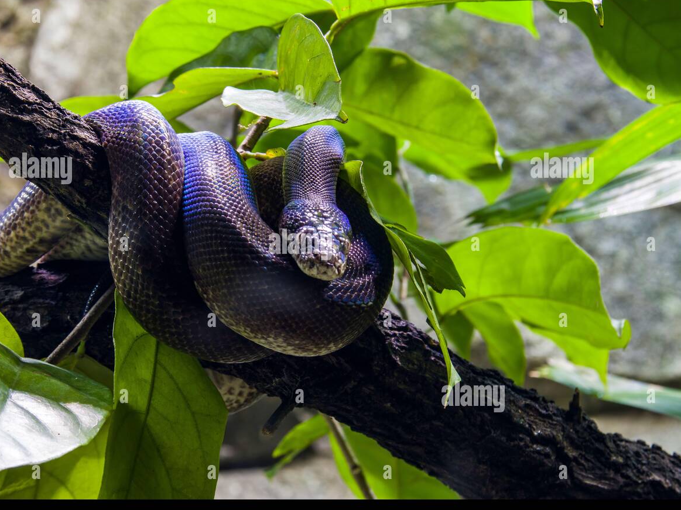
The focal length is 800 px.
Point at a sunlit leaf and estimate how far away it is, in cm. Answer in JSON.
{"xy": [535, 282], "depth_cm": 70.4}
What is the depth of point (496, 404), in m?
0.647
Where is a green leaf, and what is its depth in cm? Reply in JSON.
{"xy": [406, 262], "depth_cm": 52.4}
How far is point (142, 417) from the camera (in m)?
0.546
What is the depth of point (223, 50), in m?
0.673
